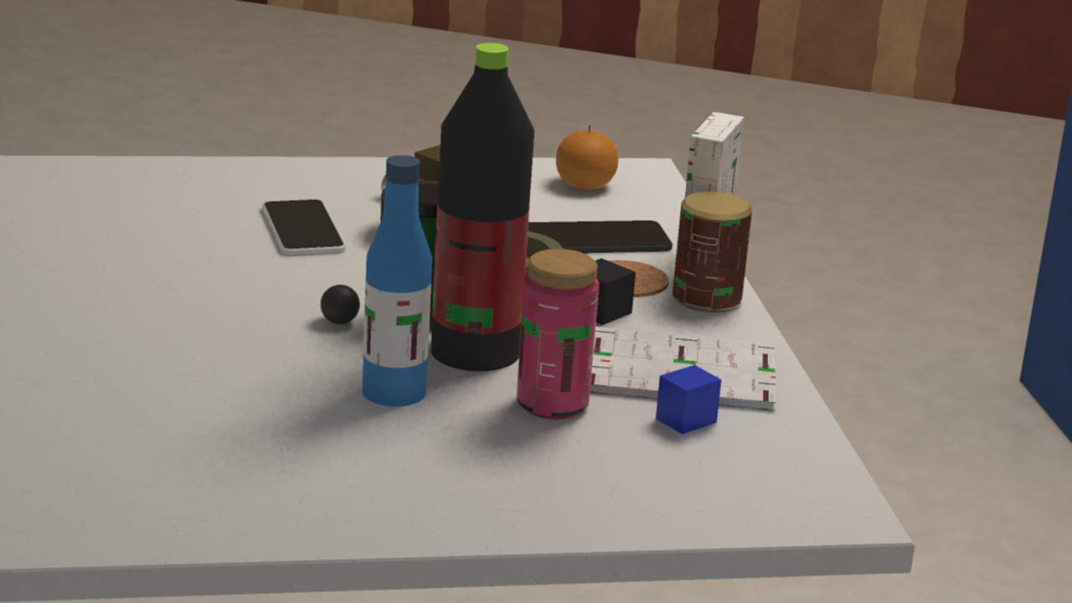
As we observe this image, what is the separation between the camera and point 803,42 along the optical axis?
5.310 metres

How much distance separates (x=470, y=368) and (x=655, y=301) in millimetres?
271

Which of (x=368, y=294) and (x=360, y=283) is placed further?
(x=360, y=283)

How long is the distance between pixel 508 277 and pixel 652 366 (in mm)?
169

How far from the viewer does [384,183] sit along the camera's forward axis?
92.88 inches

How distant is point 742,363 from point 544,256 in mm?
260

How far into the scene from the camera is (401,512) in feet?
5.622

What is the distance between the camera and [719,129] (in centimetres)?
217.4

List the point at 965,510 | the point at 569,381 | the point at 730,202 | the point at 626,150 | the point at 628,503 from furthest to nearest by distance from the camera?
the point at 626,150 > the point at 965,510 > the point at 730,202 > the point at 569,381 > the point at 628,503

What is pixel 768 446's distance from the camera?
186.5 cm

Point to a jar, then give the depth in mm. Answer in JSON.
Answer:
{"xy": [557, 333], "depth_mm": 1846}

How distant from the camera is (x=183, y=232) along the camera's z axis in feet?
7.359

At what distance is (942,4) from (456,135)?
3.518 meters

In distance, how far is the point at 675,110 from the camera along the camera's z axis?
5.068 metres

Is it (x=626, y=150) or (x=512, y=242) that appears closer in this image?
(x=512, y=242)

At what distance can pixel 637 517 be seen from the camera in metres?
1.731

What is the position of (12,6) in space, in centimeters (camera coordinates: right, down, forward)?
(-141.9, -80.0, 553.0)

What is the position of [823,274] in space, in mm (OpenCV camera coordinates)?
(586, -55, 4163)
